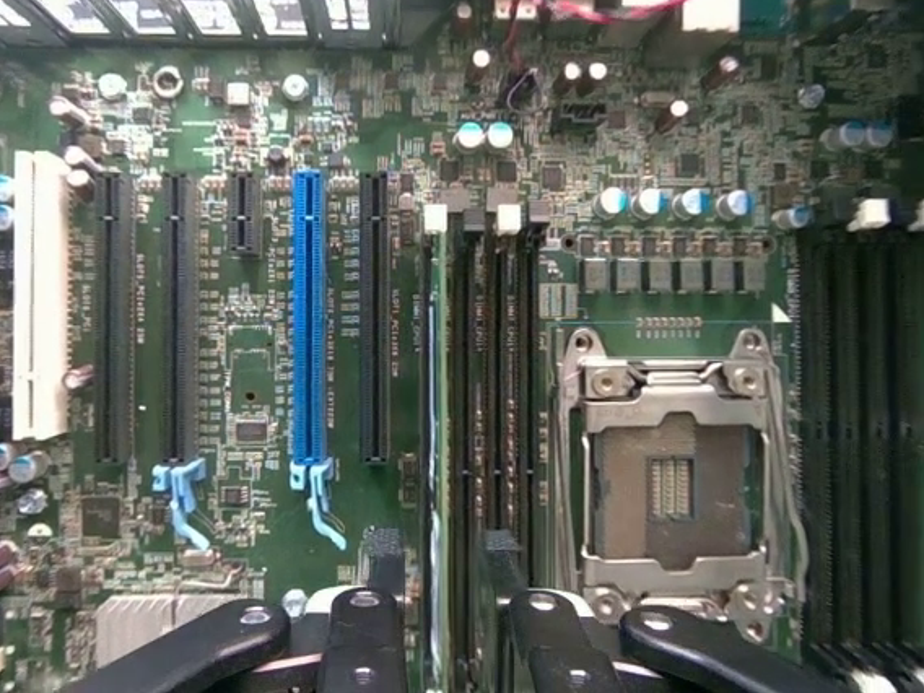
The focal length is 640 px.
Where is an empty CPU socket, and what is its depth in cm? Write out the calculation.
Location: (671, 477)
Edges: (555, 477), (786, 480)
Size in pixels = √((786 - 555)² + (480 - 477)²) = 231 px
Actual size ≈ 7.8 cm
Depth = focal length · actual size / size in pixels = 640 · 7.8 / 231 = 21.6 cm
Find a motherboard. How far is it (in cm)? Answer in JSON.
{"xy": [256, 353], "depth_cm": 20.7}
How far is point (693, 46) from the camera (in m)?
0.196
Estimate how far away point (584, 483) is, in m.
0.207
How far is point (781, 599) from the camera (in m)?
0.209
